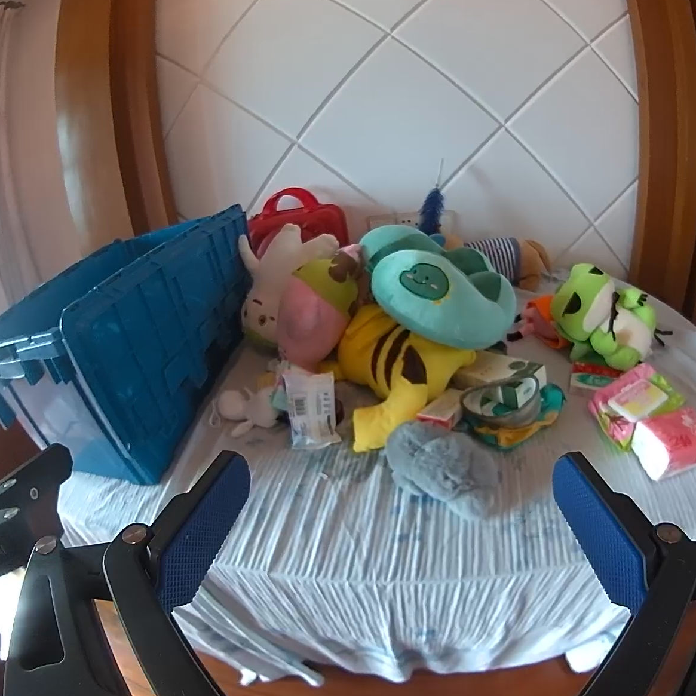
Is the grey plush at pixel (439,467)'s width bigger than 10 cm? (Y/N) N
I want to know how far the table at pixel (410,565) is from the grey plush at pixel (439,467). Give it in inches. 4.7 in
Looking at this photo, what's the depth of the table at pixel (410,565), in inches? 14.1 in
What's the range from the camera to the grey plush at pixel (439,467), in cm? 38.4 cm
